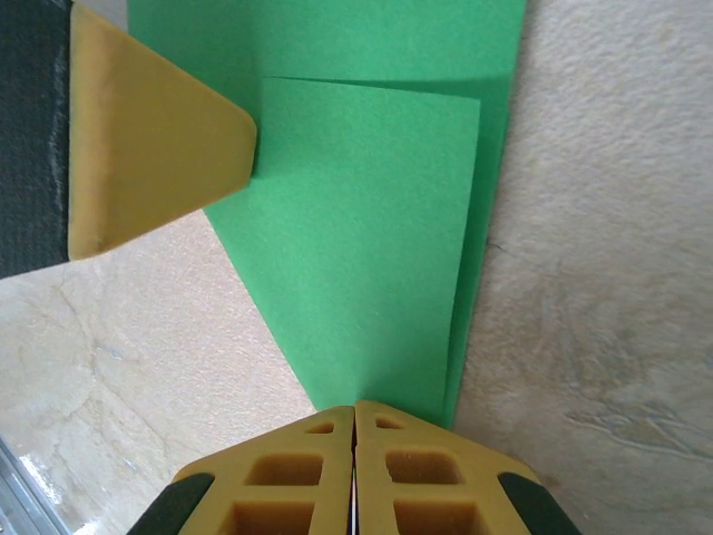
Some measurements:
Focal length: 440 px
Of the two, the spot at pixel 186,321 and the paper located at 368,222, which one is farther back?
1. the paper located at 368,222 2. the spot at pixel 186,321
2
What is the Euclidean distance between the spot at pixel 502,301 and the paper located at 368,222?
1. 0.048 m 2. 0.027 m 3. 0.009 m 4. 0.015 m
2
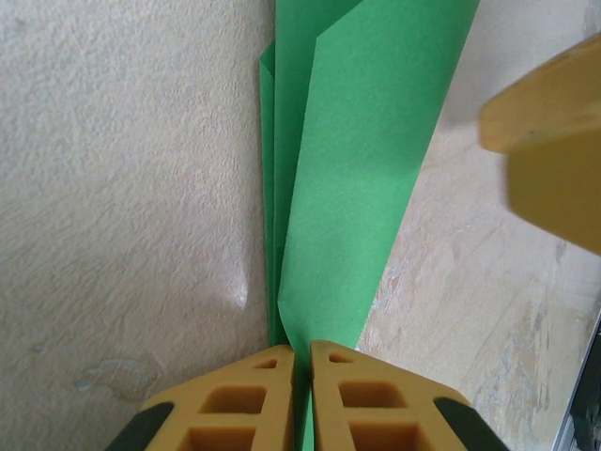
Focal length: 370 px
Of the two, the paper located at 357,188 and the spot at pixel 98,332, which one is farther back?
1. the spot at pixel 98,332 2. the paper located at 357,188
2
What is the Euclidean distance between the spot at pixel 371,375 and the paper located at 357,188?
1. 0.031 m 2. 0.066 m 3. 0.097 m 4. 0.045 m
4
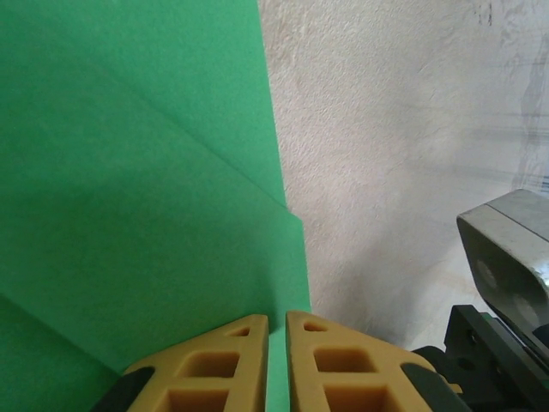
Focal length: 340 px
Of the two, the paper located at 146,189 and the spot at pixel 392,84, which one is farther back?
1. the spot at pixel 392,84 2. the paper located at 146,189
1
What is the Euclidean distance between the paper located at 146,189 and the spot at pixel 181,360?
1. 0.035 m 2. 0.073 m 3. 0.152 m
1
